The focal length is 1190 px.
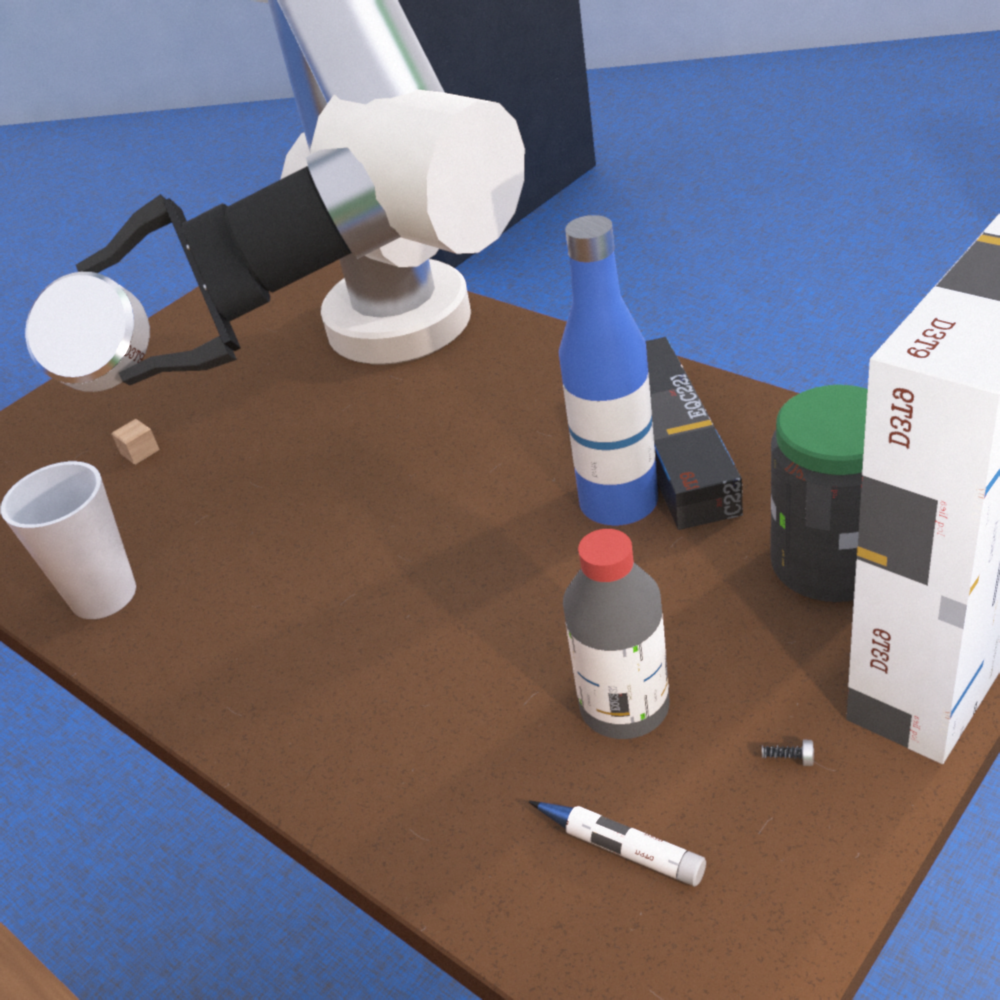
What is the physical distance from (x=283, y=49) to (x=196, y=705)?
0.521m

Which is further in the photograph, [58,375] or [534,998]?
[58,375]

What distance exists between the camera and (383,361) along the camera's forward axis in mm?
1089

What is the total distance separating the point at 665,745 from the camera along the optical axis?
0.729 metres

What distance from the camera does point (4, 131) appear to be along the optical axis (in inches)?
147.01

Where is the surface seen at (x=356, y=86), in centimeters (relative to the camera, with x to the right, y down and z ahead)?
(-10.2, -29.3, 84.3)

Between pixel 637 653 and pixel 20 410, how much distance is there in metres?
0.714

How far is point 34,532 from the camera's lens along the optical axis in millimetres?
821

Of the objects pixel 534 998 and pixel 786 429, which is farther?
pixel 786 429

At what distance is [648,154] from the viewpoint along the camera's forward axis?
2.947 m

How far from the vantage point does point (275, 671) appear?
32.43 inches

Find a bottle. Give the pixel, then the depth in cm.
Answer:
[616,639], 67.8 cm

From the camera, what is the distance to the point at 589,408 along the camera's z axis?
81.8cm

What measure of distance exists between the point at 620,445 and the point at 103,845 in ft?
3.662

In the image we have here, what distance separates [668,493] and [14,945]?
0.564m

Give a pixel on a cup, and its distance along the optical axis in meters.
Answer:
(72, 539), 0.833 meters

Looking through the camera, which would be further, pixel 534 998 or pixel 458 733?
pixel 458 733

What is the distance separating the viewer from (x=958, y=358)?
0.540 metres

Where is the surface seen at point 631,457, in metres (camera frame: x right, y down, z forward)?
(0.094, -0.030, 0.846)
